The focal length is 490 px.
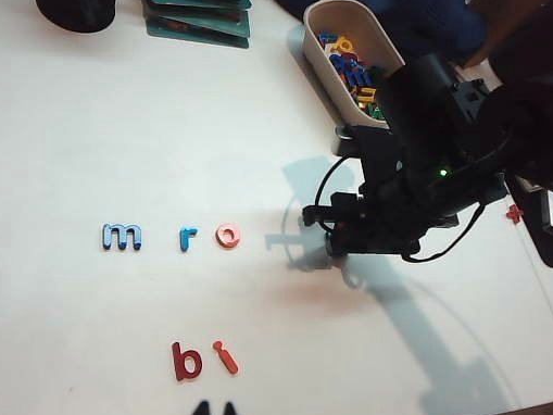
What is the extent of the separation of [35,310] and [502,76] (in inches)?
31.11

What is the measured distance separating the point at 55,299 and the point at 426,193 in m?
0.312

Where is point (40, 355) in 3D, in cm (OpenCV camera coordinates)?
(-18.6, 11.7, 38.2)

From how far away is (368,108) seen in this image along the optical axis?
2.114 ft

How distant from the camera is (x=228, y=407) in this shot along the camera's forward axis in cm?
40.5

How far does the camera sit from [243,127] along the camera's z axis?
0.578 meters

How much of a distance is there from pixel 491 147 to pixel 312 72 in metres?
0.386

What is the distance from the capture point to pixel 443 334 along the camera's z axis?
547 millimetres

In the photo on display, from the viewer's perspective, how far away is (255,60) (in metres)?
0.639

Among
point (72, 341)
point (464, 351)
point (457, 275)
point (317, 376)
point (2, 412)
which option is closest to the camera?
point (2, 412)

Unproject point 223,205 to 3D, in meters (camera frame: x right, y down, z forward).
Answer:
(-0.056, -0.002, 0.515)

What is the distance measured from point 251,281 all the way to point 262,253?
0.114 ft

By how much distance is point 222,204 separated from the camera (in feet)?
1.692

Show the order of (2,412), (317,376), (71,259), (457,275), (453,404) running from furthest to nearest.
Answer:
(457,275) → (453,404) → (317,376) → (71,259) → (2,412)

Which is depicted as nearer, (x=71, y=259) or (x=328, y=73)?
(x=71, y=259)

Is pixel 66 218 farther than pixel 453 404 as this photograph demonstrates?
No

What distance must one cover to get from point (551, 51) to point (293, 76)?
1.432 feet

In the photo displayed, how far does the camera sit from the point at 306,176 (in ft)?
1.903

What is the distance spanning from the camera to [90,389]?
0.385 meters

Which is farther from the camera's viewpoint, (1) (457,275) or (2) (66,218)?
(1) (457,275)

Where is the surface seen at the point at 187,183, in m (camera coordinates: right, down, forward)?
(-0.093, -0.025, 0.511)

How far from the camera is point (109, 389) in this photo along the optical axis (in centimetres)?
39.0

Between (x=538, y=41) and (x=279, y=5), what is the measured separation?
0.418 m
